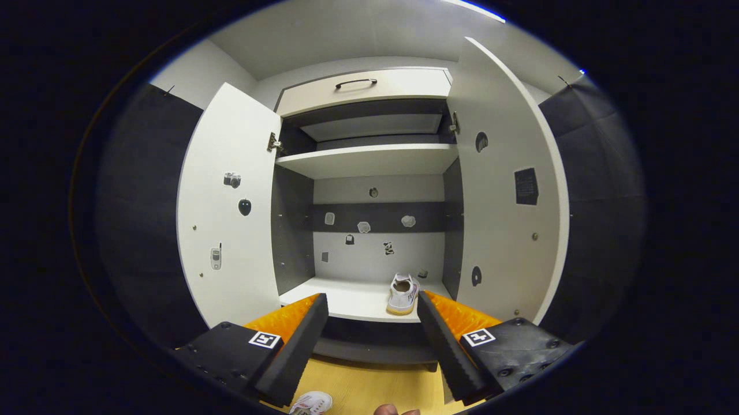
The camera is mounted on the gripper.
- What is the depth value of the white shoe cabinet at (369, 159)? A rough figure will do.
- Roughly 47 cm
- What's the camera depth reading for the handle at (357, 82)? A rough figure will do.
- Roughly 40 cm
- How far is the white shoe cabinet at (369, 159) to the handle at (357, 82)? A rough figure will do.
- Roughly 27 cm
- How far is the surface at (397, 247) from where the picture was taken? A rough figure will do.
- Roughly 66 cm
